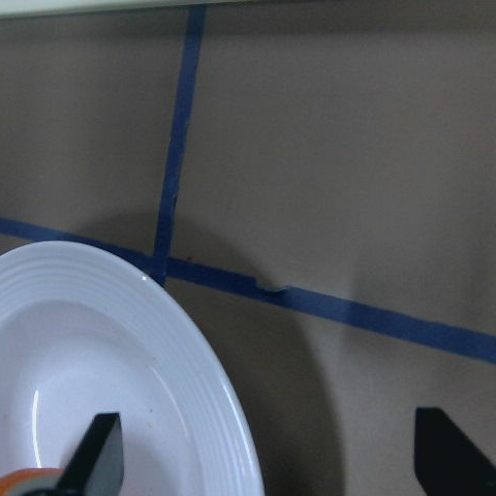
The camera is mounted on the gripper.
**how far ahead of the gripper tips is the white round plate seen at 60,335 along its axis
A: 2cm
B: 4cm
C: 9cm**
C

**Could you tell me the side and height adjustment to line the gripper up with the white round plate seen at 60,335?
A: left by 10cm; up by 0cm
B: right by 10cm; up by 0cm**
A

